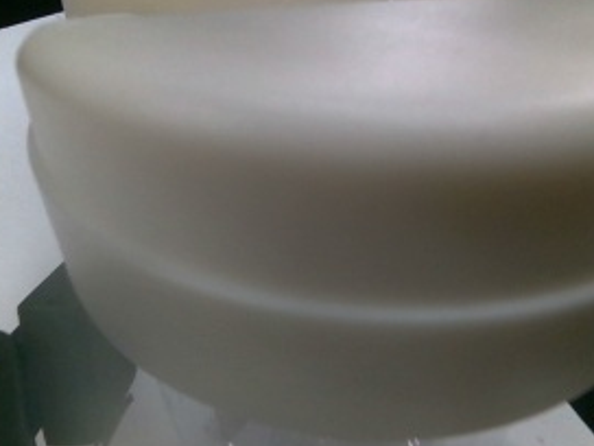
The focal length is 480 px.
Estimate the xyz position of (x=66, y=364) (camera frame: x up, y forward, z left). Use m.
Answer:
(-0.021, 0.069, 0.034)

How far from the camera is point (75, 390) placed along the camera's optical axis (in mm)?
70

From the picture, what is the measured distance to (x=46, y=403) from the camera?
0.069 metres

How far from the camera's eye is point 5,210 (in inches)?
8.03

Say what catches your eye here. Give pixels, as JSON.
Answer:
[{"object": "raised band", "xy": [385, 237]}]

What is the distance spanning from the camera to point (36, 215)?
7.95 inches

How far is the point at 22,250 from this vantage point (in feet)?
0.607

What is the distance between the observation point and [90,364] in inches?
2.76

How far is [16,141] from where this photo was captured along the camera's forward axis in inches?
9.83

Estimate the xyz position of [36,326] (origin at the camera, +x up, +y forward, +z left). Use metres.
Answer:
(-0.014, 0.065, 0.036)

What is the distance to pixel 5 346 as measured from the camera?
0.196 feet
